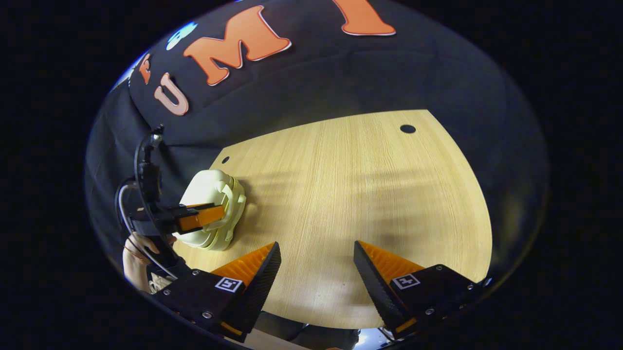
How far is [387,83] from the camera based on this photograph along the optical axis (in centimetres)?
35.5

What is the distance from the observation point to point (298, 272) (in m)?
0.295

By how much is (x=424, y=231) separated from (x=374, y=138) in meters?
0.367

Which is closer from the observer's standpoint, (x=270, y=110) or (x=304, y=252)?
(x=304, y=252)

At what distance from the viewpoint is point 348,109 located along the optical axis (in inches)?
19.61

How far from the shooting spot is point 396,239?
0.897ft

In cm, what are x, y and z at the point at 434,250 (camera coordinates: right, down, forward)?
(26.2, 17.2, 22.0)

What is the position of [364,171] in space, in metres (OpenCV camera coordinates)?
(0.146, -0.025, 0.419)

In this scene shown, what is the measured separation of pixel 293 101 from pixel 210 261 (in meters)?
0.715

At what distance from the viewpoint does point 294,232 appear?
37.2 cm

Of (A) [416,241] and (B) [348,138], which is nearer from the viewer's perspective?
(A) [416,241]

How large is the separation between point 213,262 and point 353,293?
441 millimetres

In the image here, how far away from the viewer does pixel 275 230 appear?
0.393m

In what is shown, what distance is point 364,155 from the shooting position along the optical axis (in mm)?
453

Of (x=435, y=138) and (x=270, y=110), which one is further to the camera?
(x=270, y=110)

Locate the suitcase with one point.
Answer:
(207, 184)

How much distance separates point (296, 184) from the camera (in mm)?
477

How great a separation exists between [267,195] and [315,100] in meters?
0.406
